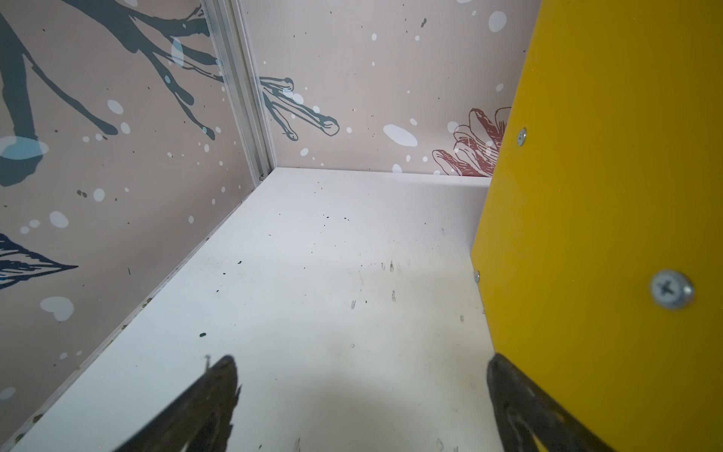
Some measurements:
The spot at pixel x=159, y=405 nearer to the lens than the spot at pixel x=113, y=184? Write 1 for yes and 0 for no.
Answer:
1
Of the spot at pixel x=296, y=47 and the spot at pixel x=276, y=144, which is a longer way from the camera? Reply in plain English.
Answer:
Farther: the spot at pixel x=276, y=144
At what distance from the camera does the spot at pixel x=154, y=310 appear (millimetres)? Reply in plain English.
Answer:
244 mm or so.
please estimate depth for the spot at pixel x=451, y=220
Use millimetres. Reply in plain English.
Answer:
Close to 338 mm.
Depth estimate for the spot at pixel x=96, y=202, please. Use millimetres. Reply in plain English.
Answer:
Close to 259 mm.
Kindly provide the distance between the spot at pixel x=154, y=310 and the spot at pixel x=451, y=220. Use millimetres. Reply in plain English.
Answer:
Around 343 mm.
